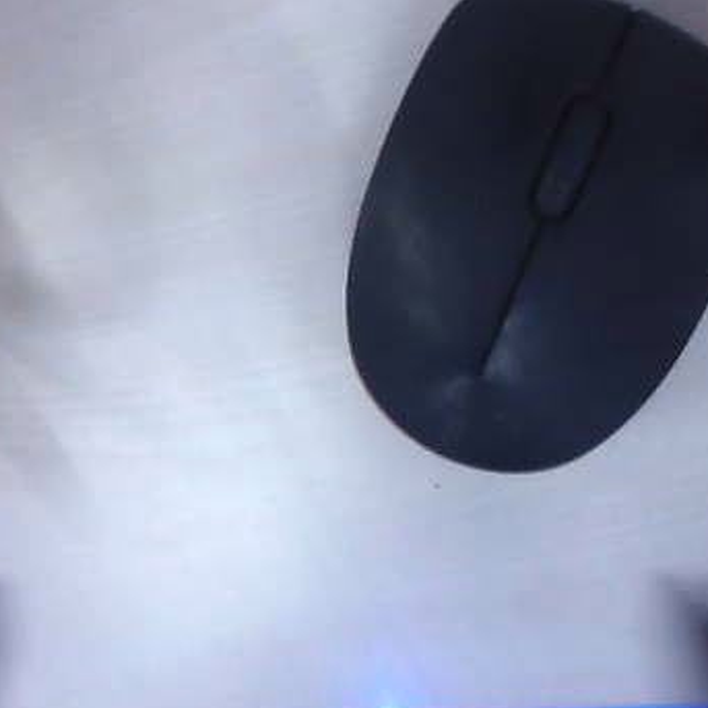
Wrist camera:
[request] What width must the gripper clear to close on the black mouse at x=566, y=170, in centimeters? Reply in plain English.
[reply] The black mouse at x=566, y=170 has a width of 6.1 cm.
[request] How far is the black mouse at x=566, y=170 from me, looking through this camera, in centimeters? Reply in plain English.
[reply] Along the camera's viewing axis, the black mouse at x=566, y=170 is 15.1 cm out.
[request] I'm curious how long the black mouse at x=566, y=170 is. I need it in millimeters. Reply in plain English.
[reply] Based on the photo, the length of the black mouse at x=566, y=170 is estimated at 86 mm.
